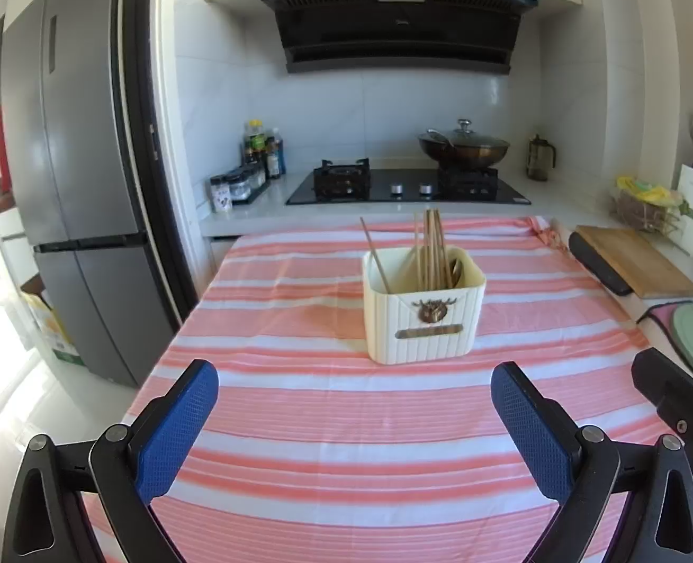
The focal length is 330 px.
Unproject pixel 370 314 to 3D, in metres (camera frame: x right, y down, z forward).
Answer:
(0.032, 0.043, 0.427)

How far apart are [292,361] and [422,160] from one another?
1.100 m

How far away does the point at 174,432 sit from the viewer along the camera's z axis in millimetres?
78

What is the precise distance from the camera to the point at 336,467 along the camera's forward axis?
324mm

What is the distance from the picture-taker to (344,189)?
40.63 inches

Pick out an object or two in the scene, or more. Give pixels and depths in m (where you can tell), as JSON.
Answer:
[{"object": "lidded wok", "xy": [464, 145], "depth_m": 0.863}, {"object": "cream ribbed utensil holder", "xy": [421, 309], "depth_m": 0.405}, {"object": "gas hob", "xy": [408, 184]}, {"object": "pink-and-white striped tablecloth", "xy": [355, 449], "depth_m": 0.343}]

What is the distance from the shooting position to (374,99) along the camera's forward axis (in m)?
1.170

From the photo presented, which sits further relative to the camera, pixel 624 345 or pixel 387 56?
pixel 387 56

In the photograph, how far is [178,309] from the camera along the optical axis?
3.194ft

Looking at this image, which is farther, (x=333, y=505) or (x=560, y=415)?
(x=333, y=505)

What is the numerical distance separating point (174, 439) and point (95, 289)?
4.302ft

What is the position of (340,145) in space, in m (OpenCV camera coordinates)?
(-0.026, -0.568, 1.281)

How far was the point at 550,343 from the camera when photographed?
45.1cm

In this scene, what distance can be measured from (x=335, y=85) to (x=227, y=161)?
0.538 meters

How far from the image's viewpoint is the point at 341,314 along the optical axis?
56.5cm

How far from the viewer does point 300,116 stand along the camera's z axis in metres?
1.224

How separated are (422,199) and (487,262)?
12.05 inches

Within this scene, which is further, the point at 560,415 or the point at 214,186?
the point at 214,186
